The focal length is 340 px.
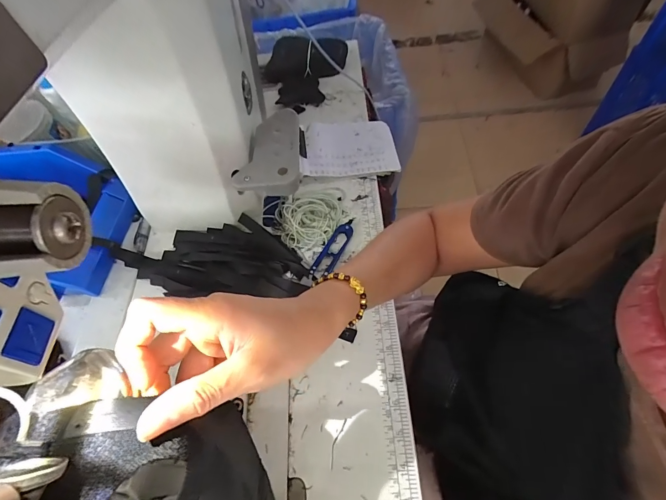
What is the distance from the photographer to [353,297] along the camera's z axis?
0.853 ft

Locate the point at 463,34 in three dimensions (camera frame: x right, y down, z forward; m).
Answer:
(0.619, -1.024, 1.619)

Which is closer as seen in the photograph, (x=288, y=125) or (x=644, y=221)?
(x=644, y=221)

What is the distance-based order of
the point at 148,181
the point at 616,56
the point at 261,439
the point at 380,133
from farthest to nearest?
the point at 616,56 → the point at 380,133 → the point at 148,181 → the point at 261,439

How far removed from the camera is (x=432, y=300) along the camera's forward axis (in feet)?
1.851

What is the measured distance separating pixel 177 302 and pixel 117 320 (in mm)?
255

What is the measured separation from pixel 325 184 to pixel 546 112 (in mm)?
1373

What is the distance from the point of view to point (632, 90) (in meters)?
1.020

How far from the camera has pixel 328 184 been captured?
46.5cm

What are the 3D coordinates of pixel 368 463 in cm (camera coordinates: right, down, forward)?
(3.2, 19.1, 30.5)

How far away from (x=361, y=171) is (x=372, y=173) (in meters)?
0.016

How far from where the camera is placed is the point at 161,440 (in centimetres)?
16.7

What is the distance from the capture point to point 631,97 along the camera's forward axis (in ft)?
3.404

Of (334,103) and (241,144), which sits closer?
(241,144)

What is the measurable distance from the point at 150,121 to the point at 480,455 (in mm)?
462

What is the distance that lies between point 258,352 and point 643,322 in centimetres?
16.4

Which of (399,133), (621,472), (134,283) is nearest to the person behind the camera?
(621,472)

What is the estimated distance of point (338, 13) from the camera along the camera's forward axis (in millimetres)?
1128

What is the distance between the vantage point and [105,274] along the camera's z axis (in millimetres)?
394

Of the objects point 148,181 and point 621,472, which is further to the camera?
point 148,181

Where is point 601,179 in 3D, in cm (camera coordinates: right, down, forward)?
(16.6, -4.3, 21.0)

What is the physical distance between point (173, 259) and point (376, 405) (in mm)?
280

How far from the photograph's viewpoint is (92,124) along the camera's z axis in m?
0.299
